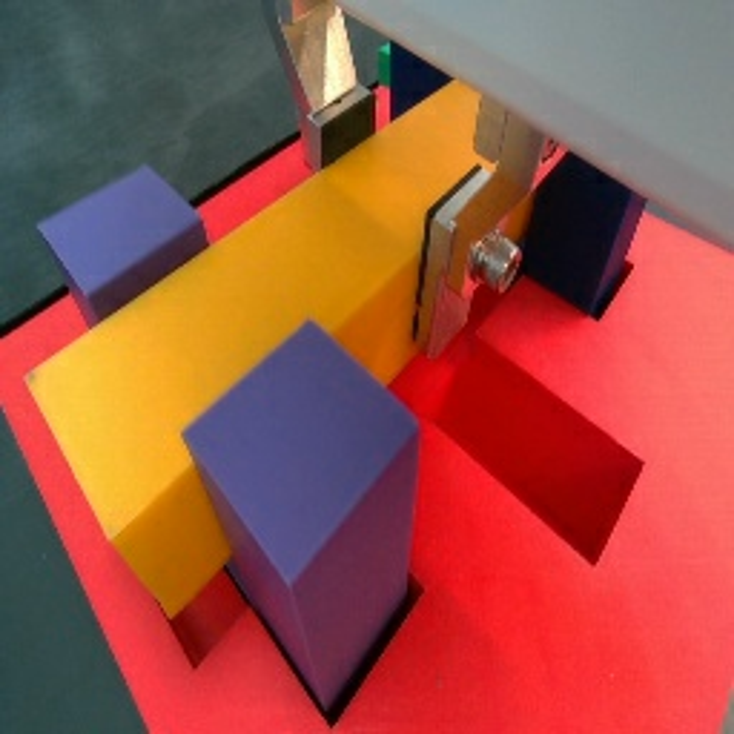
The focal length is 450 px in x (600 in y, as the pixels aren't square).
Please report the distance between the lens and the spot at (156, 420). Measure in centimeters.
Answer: 8.3 centimeters
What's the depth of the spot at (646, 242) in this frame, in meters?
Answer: 0.185 meters
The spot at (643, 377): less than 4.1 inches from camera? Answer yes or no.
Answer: no
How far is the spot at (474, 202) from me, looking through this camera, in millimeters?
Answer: 102 millimeters
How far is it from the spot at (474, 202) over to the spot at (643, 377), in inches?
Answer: 3.5 inches
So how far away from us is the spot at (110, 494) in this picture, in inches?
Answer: 3.0 inches
